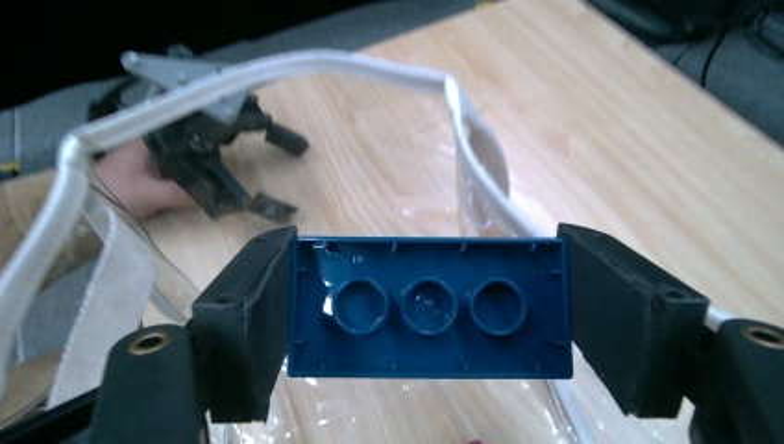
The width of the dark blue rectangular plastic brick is 3 cm.
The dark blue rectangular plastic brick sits 9 cm from the camera.
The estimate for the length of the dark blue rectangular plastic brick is 6 cm.
